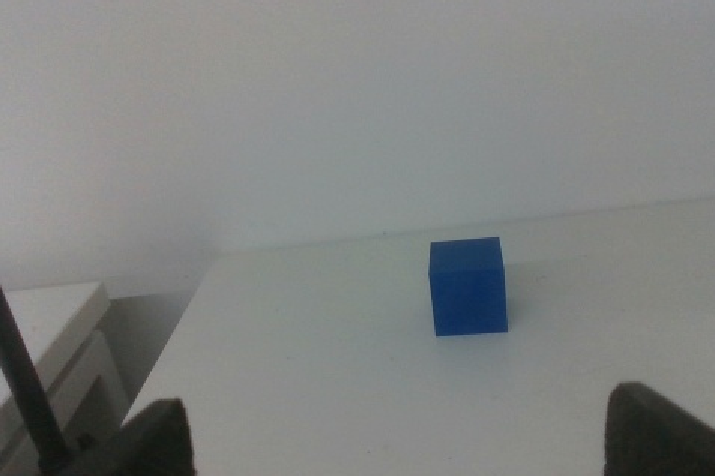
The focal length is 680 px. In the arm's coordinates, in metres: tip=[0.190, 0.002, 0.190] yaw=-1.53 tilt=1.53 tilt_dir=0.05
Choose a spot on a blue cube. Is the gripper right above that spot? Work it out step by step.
Blue cube: at (469, 286)
Spot straight below the gripper: below the picture
Error right in the picture ~ 0.038 m
Error up in the picture ~ 0.313 m
Picture right, in the arm's axes = (cos(yaw), sin(yaw)) = (cos(-1.53), sin(-1.53)) = (0.041, -0.999)
Picture up, in the arm's axes = (-sin(yaw), cos(yaw)) = (0.999, 0.041)
Move = error right * picture right + error up * picture up = 0.038 * (0.041, -0.999) + 0.313 * (0.999, 0.041) = (0.314, -0.025) m
Goal = tip + move = (0.190, 0.002) + (0.314, -0.025) = (0.504, -0.023) m
Length of the move = sqrt(0.314**2 + (-0.025)**2) = 0.315 m
Lined up (within 0.02 m)? 0.315 >= 0.02, so no
